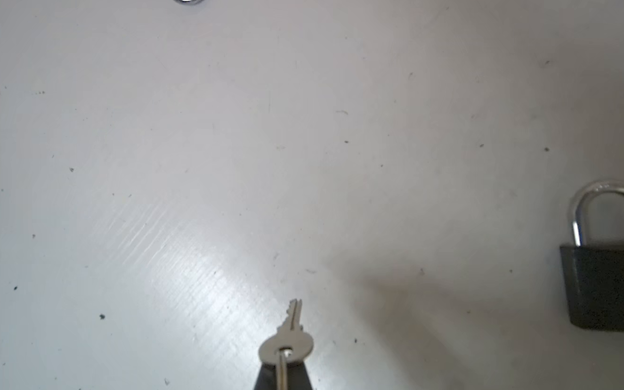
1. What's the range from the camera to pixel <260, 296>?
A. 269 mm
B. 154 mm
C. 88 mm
B. 154 mm
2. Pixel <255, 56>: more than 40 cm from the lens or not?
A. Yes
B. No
B. No
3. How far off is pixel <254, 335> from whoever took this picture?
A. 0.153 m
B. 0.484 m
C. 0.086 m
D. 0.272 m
A. 0.153 m
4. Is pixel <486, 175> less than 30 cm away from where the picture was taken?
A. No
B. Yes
B. Yes
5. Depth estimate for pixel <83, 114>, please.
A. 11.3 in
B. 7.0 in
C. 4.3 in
B. 7.0 in
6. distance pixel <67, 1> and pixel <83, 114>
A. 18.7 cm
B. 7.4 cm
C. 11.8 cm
B. 7.4 cm
